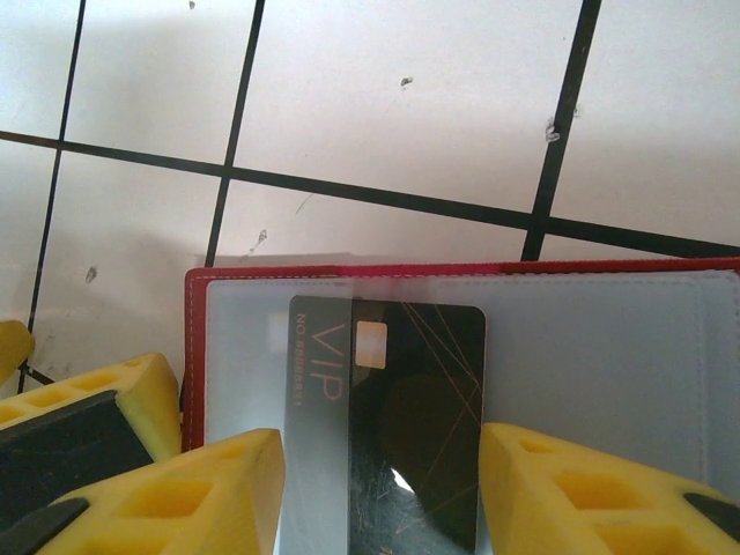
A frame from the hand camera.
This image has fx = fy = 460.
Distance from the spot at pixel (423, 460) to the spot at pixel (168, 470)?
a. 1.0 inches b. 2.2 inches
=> b
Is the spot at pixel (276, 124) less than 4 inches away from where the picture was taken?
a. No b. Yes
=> a
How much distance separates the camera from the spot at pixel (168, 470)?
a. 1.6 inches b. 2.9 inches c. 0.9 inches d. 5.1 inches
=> b
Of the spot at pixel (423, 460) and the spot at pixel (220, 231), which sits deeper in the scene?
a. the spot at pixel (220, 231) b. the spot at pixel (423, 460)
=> a
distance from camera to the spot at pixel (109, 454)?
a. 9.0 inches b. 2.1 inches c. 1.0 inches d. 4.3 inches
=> d
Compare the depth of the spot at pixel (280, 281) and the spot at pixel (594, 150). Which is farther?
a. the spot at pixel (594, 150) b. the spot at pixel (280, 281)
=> b
